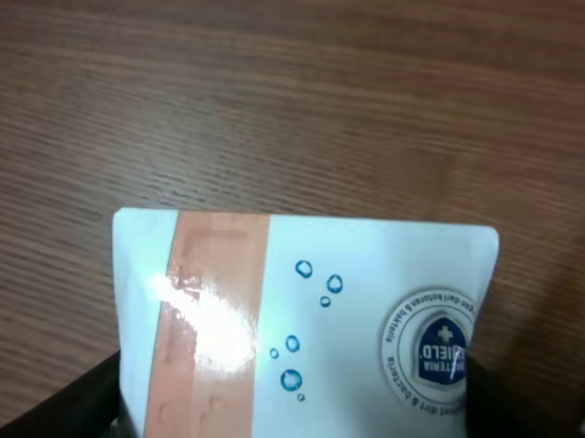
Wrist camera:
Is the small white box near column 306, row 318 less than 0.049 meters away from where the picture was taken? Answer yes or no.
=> No
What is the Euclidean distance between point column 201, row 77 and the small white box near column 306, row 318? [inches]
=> 4.1 inches or so.
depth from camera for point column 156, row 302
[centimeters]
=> It's roughly 7.5 centimeters from the lens.
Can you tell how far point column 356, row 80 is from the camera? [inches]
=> Its depth is about 5.4 inches.
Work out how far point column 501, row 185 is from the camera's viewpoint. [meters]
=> Point column 501, row 185 sits about 0.128 meters away.
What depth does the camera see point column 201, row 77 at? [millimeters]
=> Roughly 141 millimeters from the viewpoint.
